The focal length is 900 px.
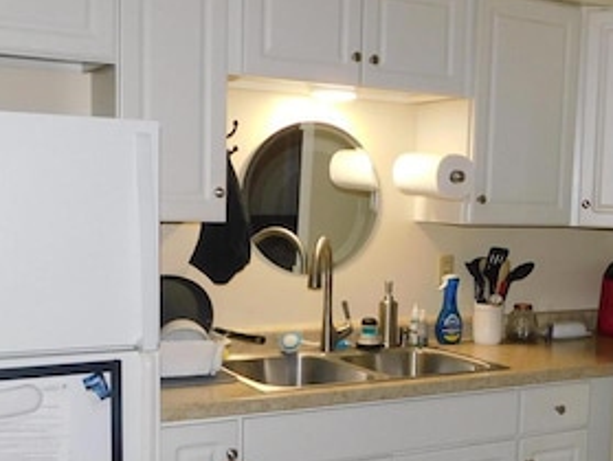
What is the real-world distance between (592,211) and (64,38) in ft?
6.13

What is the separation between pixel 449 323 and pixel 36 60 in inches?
63.2

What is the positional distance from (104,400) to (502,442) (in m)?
1.28

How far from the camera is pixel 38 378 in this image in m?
2.02

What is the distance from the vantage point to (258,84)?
9.58 ft

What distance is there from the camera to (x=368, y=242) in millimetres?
3261

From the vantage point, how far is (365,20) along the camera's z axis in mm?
2853

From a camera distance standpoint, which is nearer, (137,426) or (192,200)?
(137,426)

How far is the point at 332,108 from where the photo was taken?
3200 mm

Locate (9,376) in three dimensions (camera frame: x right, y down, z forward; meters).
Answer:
(-0.63, 0.32, 2.00)

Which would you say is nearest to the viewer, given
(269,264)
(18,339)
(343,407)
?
(18,339)

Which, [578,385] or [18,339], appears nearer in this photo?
[18,339]

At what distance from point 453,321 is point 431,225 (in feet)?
1.25

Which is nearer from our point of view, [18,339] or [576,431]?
[18,339]

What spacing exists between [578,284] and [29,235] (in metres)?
2.41

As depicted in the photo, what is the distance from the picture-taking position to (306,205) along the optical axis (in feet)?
10.4

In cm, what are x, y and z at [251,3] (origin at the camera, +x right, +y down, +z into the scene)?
(-15, -65, 270)

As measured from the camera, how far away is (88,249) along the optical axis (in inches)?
80.8

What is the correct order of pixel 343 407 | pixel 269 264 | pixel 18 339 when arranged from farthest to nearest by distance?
pixel 269 264 → pixel 343 407 → pixel 18 339

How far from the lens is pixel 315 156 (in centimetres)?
318

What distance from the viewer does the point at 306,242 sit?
317 centimetres

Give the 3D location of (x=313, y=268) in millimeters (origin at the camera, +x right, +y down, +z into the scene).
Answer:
(27, 136, 3123)

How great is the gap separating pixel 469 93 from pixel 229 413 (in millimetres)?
1376
